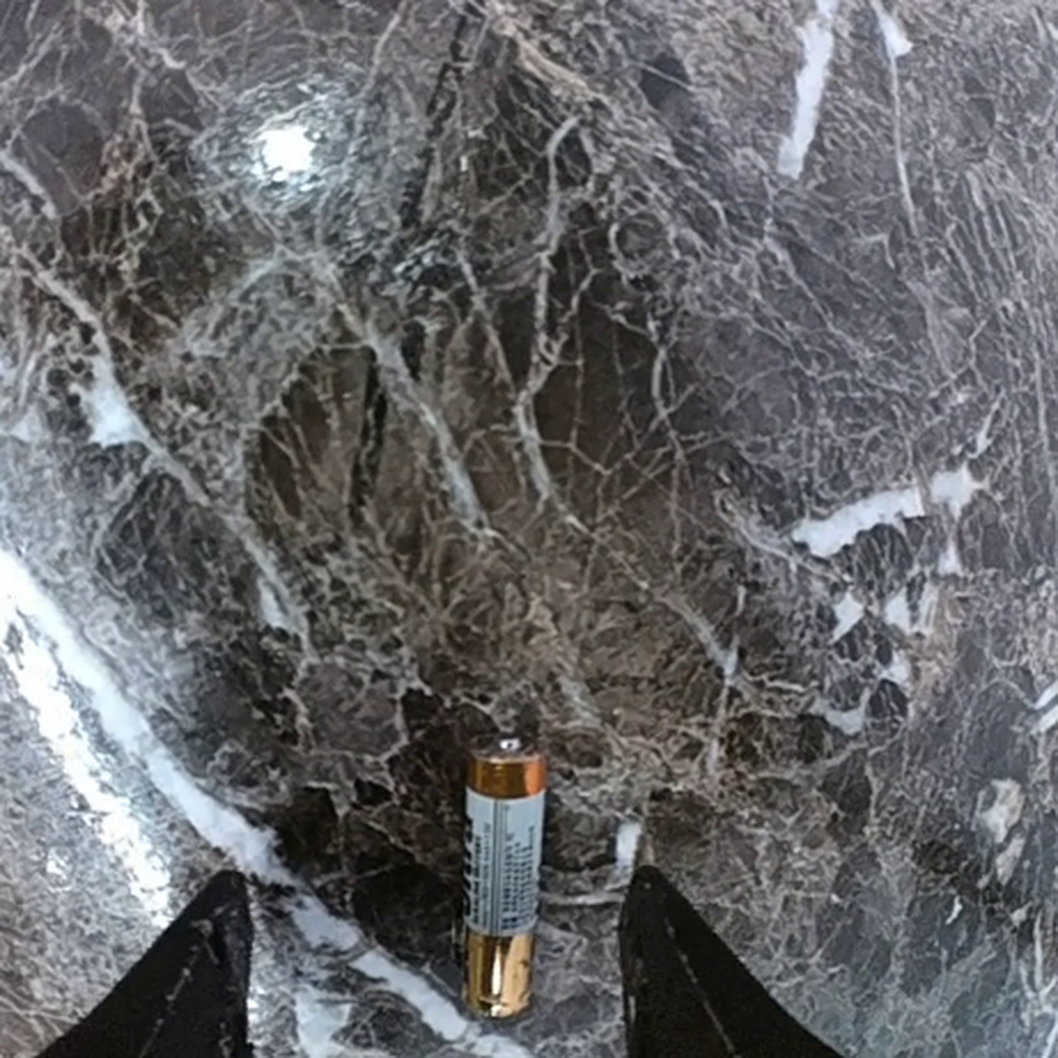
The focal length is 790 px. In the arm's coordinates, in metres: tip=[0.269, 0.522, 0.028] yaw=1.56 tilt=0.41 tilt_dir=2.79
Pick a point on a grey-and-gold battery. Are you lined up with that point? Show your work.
Grey-and-gold battery: pixel (503, 905)
Going straight down, the gripper lands at: (425, 870)
Offset right in the image ≈ 0.009 m
Offset up in the image ≈ -0.001 m
Image right, in the arm's axes = (cos(yaw), sin(yaw)) = (cos(1.56), sin(1.56)) = (0.011, 1.000)
Image up, in the arm's axes = (-sin(yaw), cos(yaw)) = (-1.000, 0.011)
Move = offset right * image right + offset up * image up = 0.009 * (0.011, 1.000) + (-0.001) * (-1.000, 0.011) = (0.001, 0.009) m
Goal = tip + move = (0.269, 0.522) + (0.001, 0.009) = (0.270, 0.531) m
Length of the move = sqrt(0.001^2 + 0.009^2) = 0.009 m
Lined up (within 0.02 m)? 0.009 < 0.02, so yes
